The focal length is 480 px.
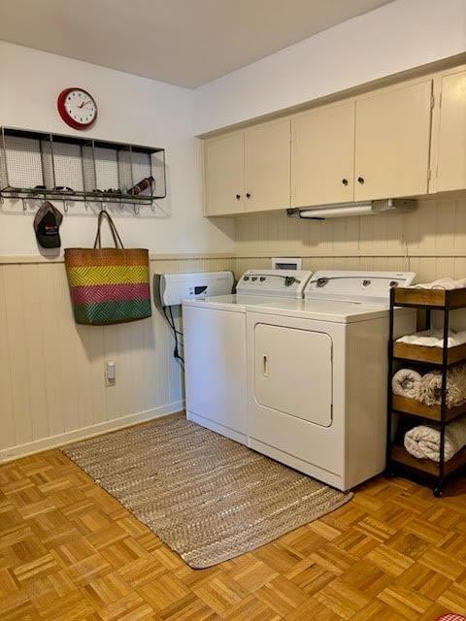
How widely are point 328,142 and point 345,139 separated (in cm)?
11

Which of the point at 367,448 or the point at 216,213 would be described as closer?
the point at 367,448

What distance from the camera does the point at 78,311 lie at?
298 centimetres

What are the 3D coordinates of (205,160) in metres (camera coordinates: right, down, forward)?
(-0.21, -1.15, 3.67)

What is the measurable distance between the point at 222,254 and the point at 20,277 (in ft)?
5.18

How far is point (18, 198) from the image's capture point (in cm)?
279

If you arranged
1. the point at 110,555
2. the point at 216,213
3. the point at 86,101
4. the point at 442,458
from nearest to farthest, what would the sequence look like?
1. the point at 110,555
2. the point at 442,458
3. the point at 86,101
4. the point at 216,213

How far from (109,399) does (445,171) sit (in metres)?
2.46

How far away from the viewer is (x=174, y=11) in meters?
2.41

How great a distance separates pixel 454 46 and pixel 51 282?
247 cm

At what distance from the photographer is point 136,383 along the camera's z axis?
11.1 ft

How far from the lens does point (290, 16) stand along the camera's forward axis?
2.50 metres

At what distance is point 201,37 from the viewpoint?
2.71 m

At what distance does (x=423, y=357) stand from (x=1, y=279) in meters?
2.35

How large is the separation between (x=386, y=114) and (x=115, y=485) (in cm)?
240

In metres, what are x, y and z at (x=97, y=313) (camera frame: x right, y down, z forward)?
(-0.84, 0.02, 2.98)

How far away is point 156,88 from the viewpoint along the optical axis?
3379mm

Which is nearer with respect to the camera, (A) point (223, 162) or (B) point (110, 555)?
(B) point (110, 555)

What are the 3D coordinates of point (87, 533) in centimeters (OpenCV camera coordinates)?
(-64, 99, 212)

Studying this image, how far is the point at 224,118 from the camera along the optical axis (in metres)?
3.33

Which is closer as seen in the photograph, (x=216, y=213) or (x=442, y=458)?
(x=442, y=458)

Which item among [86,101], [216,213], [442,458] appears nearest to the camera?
[442,458]

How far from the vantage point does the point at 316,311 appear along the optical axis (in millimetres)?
2430
